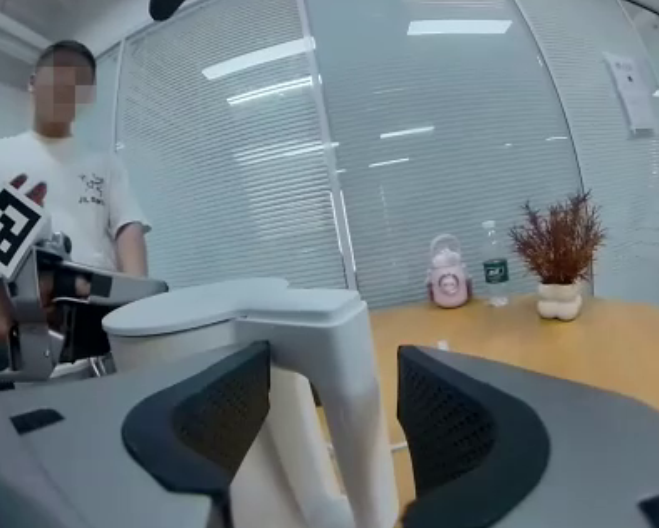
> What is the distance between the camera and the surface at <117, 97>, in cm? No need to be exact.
89 cm
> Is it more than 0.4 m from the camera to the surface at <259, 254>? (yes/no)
Yes
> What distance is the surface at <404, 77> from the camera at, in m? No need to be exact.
0.79 m
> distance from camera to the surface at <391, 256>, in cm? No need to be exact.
90 cm
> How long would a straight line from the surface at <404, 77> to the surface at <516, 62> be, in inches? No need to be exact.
21 in
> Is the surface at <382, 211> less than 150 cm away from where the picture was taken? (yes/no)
Yes
